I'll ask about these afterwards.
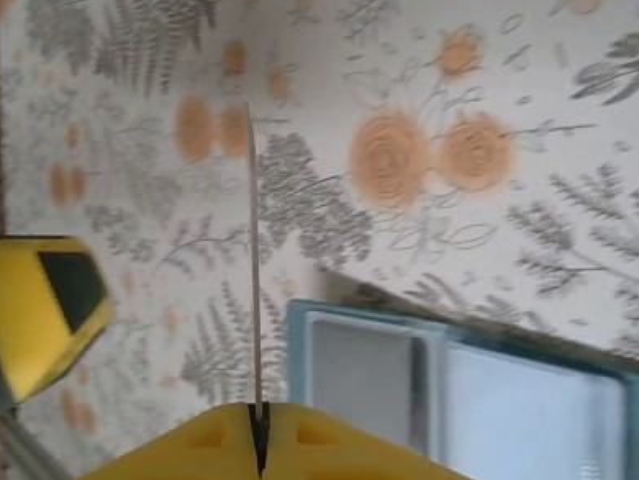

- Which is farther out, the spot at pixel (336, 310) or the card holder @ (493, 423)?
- The spot at pixel (336, 310).
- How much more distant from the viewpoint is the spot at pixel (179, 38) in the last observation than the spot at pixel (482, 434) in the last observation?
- 12.7cm.
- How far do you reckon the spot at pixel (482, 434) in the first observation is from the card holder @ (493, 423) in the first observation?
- 0.7cm.
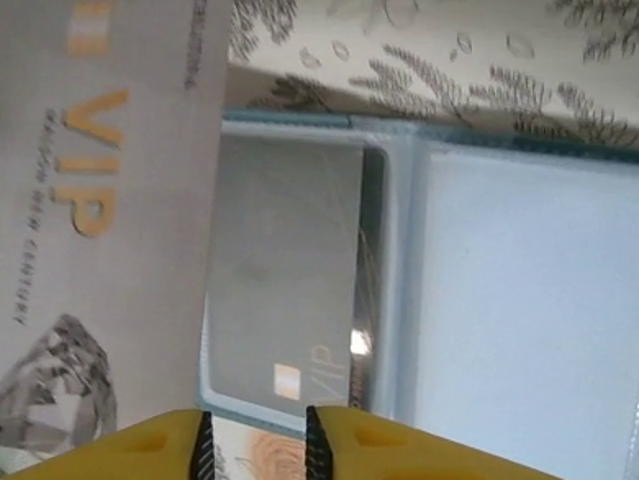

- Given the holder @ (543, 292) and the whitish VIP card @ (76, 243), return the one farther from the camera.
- The holder.
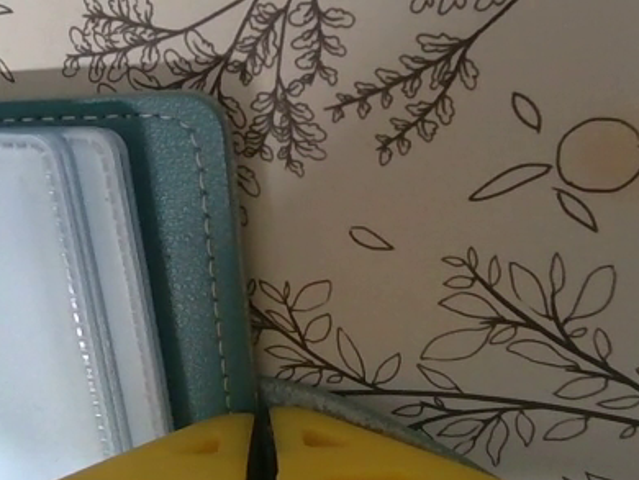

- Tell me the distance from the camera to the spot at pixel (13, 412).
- 9.2cm.
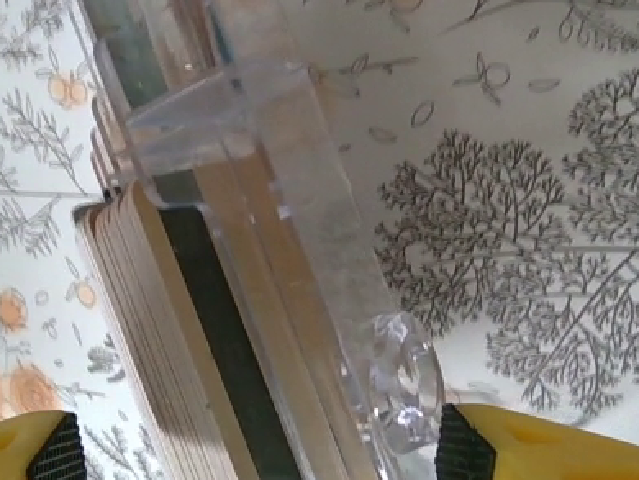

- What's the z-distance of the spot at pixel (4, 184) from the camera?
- 24.4cm.
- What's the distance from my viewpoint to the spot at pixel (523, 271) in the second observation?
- 15.3cm.
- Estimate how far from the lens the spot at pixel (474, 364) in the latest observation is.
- 17.9cm.
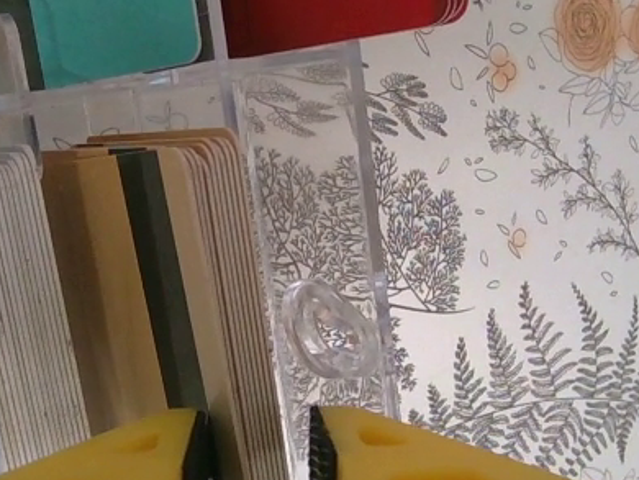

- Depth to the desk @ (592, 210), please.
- 28.5cm.
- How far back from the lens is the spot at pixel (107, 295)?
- 9.8cm.
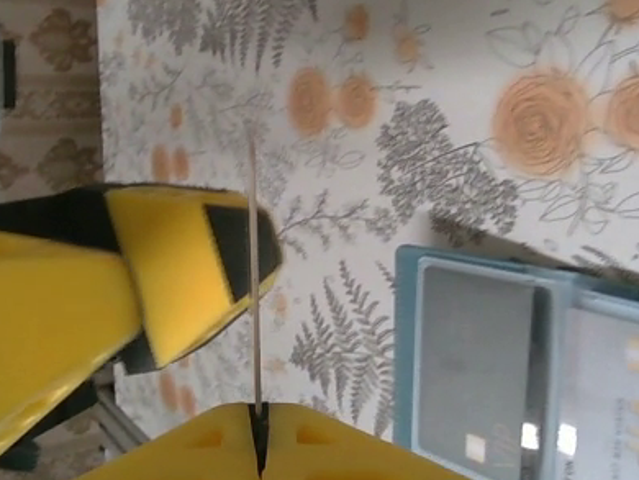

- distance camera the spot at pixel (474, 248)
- 28.8cm.
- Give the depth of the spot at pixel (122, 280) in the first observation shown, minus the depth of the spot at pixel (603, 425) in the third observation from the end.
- 29.9cm.
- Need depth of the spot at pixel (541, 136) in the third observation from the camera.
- 7.5cm.
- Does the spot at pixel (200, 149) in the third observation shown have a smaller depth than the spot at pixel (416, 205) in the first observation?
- Yes.
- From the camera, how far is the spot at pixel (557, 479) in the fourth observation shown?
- 7.4cm.
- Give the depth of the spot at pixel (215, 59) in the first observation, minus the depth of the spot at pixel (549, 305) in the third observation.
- 27.0cm.
